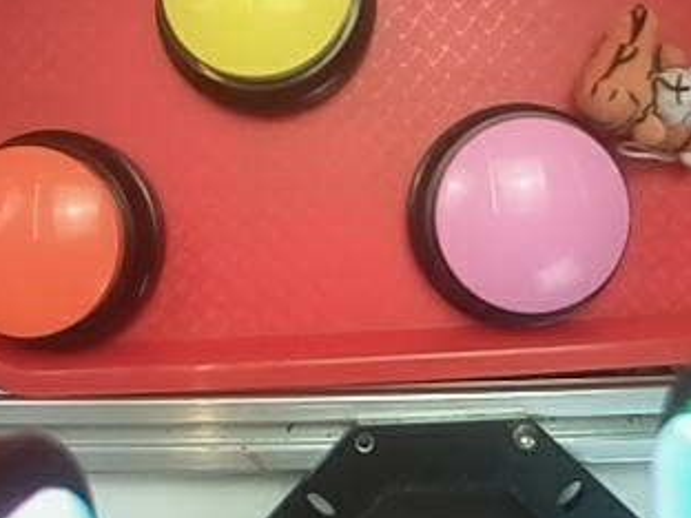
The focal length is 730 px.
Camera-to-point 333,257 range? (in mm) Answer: 296 mm.
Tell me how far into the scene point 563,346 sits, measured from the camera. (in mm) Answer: 284 mm.
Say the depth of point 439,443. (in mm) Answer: 283 mm.
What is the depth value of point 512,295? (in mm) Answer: 265 mm.
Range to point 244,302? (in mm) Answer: 297 mm.
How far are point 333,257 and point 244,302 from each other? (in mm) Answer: 40 mm.
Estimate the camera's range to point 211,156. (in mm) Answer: 297 mm.
